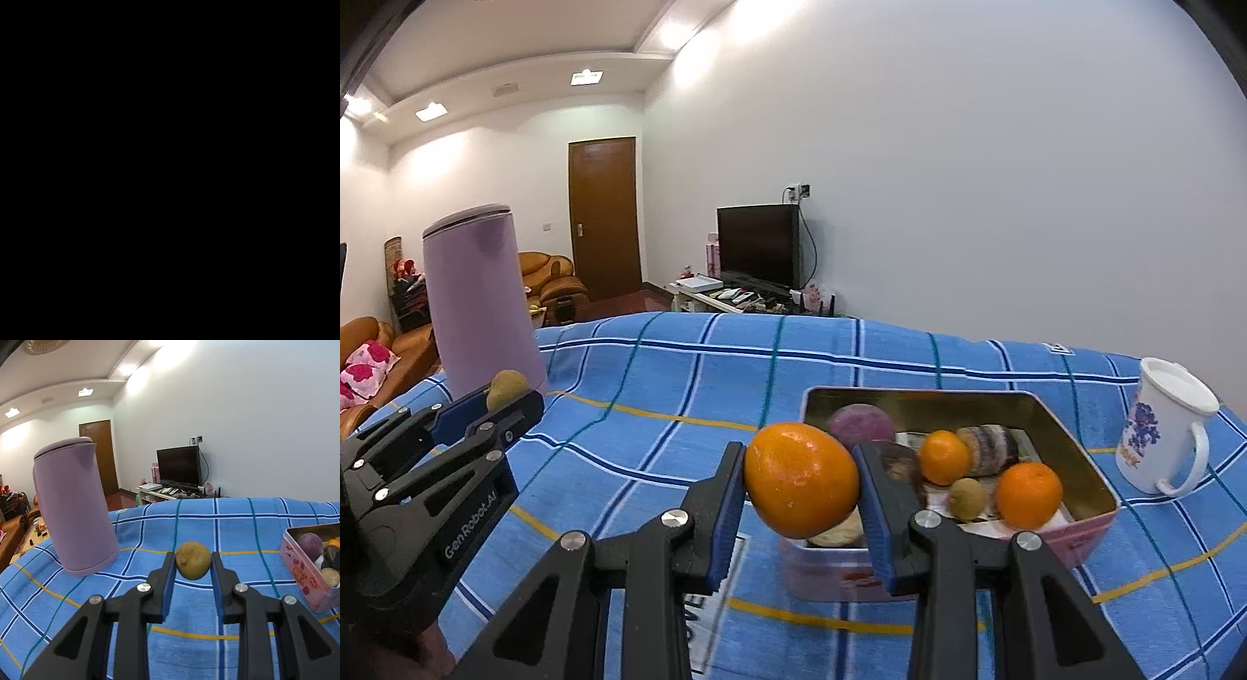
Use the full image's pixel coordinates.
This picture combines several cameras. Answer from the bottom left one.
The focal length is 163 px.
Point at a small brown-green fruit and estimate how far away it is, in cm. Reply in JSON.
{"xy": [193, 560], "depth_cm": 10.3}
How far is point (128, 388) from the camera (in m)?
2.508
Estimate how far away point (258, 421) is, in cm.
116.2
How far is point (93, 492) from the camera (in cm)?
23.4
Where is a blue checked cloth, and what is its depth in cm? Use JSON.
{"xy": [224, 525], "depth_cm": 31.6}
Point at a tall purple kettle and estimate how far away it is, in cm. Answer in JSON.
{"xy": [72, 510], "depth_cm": 20.4}
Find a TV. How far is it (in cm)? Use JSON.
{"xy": [179, 466], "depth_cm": 188.7}
